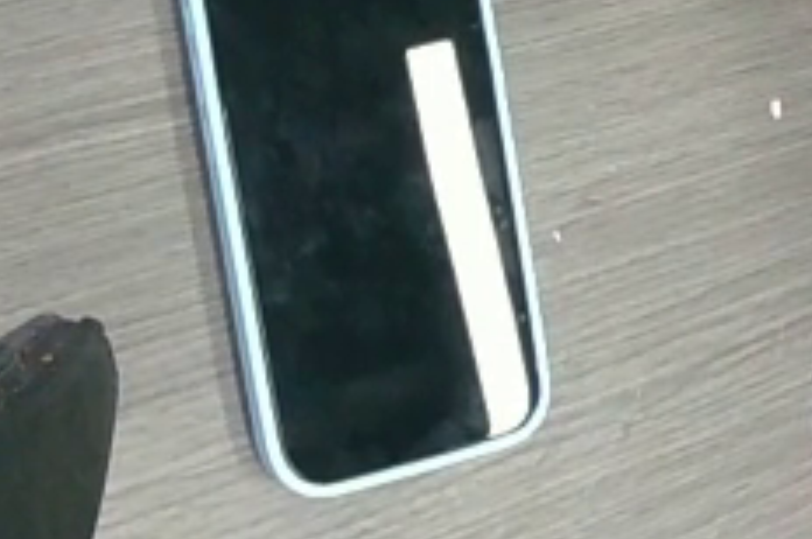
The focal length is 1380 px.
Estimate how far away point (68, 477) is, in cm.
13.2
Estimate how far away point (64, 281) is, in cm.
31.0
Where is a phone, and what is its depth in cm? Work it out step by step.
Location: (337, 26)
Edges: (213, 188), (513, 140)
Size in pixels = √((513 − 213)² + (188 − 140)²) = 304 px
Actual size ≈ 7.7 cm
Depth = focal length × actual size / size in pixels = 1380 × 7.7 / 304 = 35.0 cm
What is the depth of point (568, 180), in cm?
36.7
